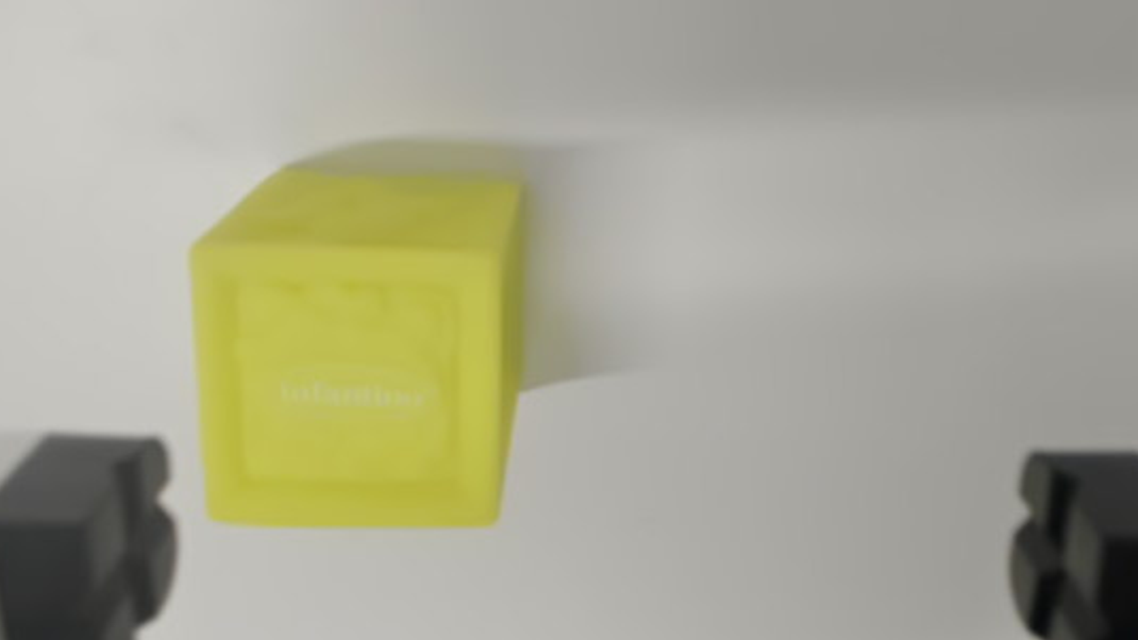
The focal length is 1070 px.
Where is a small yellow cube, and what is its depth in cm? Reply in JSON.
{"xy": [358, 300], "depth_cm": 19.7}
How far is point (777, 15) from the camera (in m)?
0.232
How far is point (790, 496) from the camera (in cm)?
26.2
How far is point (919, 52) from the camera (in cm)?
23.4
